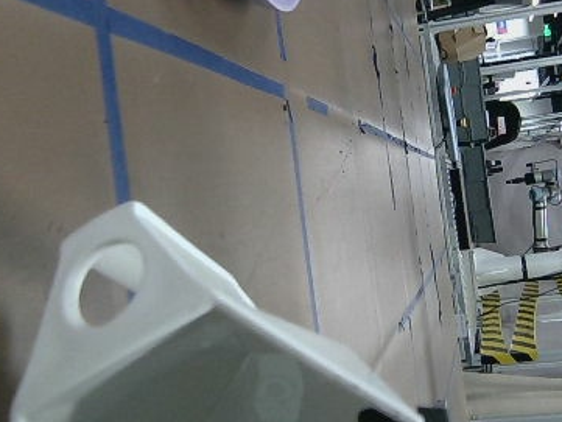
Is the surface at <2, 69> nearer to the camera than the surface at <332, 195>, or the other way round?
I'd say the surface at <2, 69>.
Pick the nearer of the surface at <8, 228> and the surface at <150, 285>.
I'd say the surface at <150, 285>.
Give me the depth of the surface at <77, 354>.
About 5.9 inches.
what depth is the surface at <153, 112> at
Its depth is about 11.2 inches.
dist the surface at <400, 421> to the surface at <2, 69>?
~5.5 inches
